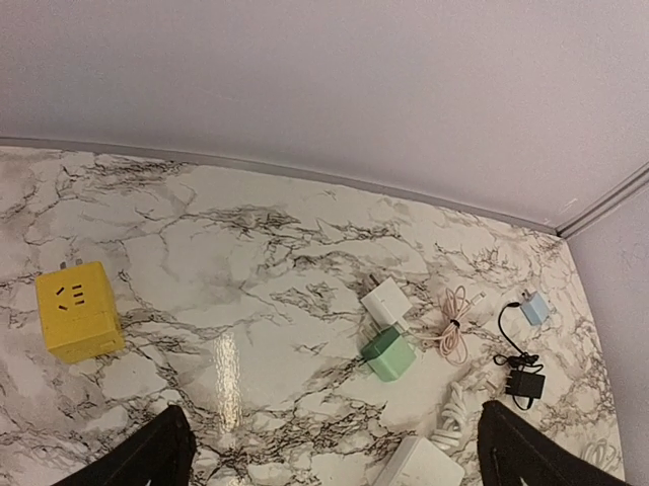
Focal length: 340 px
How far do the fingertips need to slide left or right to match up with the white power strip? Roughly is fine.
Right: 82 mm.

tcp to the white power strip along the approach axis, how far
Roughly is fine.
Roughly 104 mm.

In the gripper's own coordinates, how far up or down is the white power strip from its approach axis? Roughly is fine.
Down: 216 mm.

